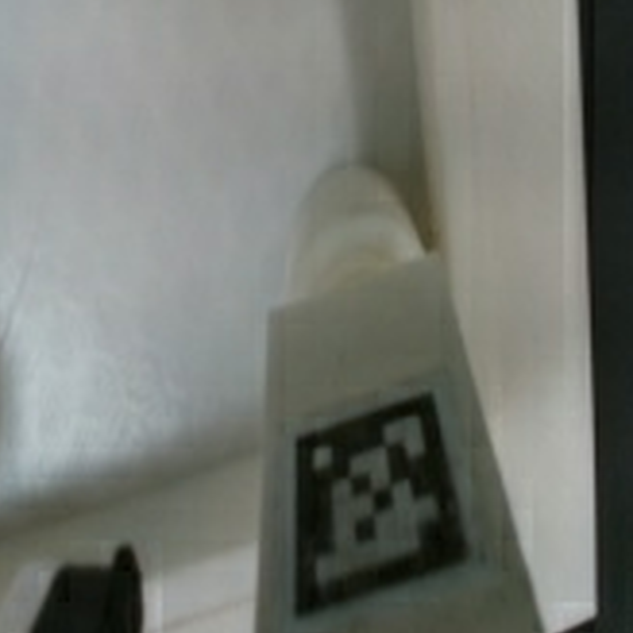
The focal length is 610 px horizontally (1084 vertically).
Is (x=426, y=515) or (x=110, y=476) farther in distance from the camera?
(x=110, y=476)

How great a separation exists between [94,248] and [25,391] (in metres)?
0.03

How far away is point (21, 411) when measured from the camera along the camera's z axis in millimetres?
152

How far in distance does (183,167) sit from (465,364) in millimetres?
78

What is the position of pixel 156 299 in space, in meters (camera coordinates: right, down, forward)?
(-0.038, -0.002, 0.147)

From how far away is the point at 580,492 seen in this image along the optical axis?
0.13 m

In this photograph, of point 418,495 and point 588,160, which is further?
point 588,160

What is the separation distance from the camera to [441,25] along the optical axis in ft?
0.36

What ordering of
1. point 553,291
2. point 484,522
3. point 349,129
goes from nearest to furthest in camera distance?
point 484,522, point 553,291, point 349,129

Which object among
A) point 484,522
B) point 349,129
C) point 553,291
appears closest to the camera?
point 484,522

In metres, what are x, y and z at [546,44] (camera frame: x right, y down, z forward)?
(0.043, -0.028, 0.110)

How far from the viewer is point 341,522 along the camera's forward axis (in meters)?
0.08

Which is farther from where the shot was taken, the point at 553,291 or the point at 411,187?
the point at 411,187

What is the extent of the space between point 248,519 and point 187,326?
0.03 meters

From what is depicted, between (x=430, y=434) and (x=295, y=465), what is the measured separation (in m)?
0.02

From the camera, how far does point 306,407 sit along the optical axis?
0.09m

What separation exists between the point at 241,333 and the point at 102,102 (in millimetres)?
43

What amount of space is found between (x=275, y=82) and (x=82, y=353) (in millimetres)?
59

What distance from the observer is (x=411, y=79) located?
138mm

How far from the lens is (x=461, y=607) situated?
0.216 ft

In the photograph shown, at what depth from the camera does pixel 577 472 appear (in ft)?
0.42

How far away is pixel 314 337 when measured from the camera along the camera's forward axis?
4.03 inches

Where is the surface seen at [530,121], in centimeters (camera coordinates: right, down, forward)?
(4.1, -2.1, 11.3)
